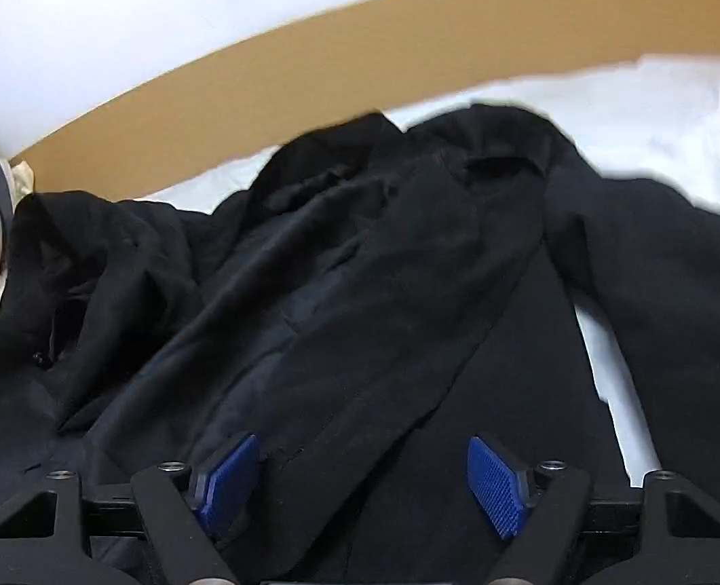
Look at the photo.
> Based on this photo, what's the distance between point (389, 66) and point (179, 535) in cm?
78.4 cm
> Checking: how far is point (62, 37) from my camera right now in cm?
76.8 cm
> What is the depth value of point (524, 17) in cm?
68.3 cm
> Depth of point (7, 37) minus depth of point (179, 535) in cm?
69.2 cm
> What is the true 3D distance from point (524, 17) to point (478, 35) in cm?
8.4 cm
